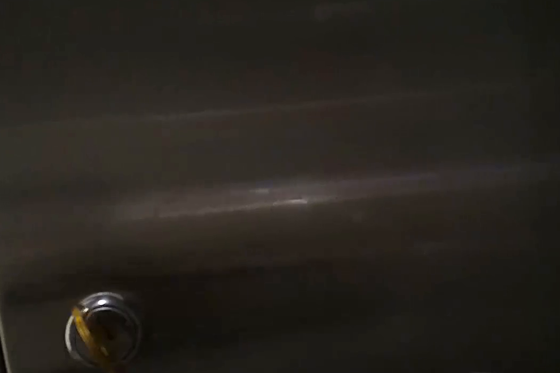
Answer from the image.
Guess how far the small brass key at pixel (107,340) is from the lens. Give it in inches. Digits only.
5.3
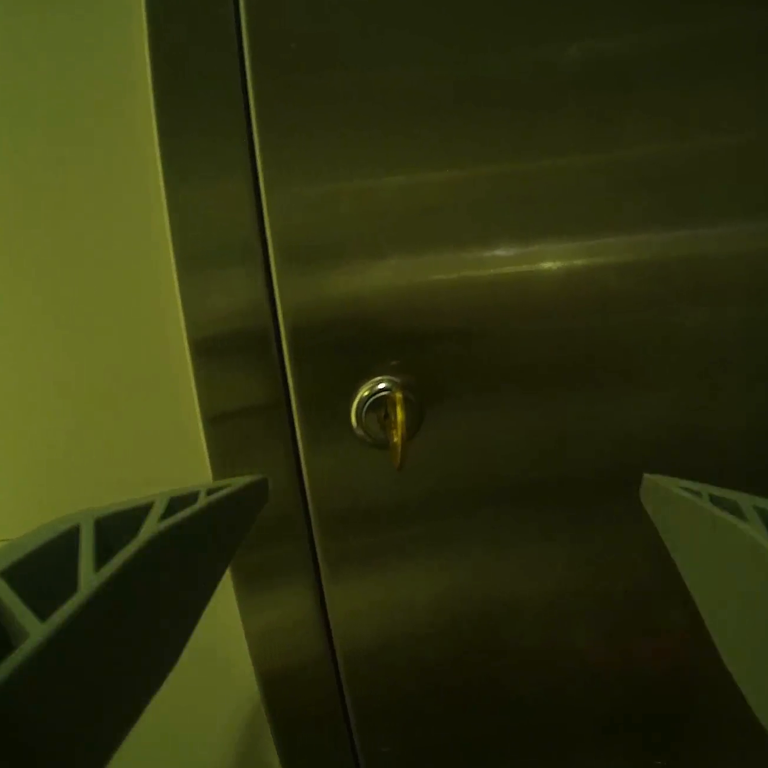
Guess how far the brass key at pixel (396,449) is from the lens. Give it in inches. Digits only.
6.7
